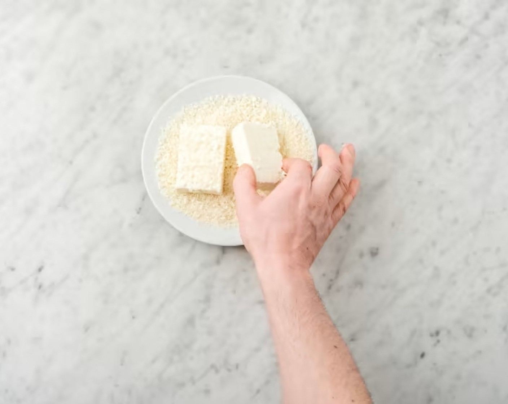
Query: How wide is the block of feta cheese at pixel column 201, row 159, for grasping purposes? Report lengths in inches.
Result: 2.1 in
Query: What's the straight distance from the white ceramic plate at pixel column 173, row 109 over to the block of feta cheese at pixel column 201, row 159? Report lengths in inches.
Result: 3.0 in
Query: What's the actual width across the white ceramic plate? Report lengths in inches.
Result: 7.9 in
